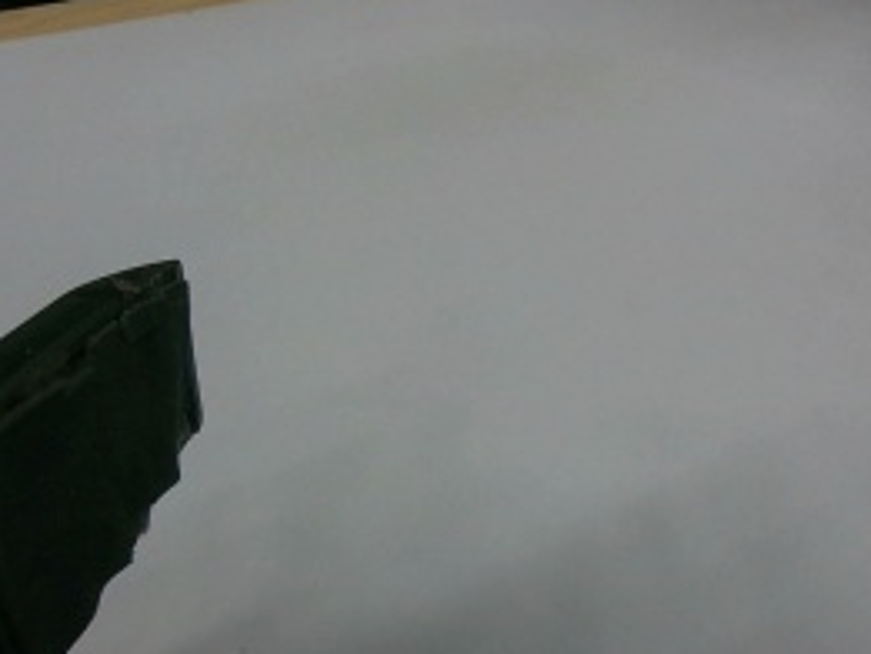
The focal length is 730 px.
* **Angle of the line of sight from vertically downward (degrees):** 43
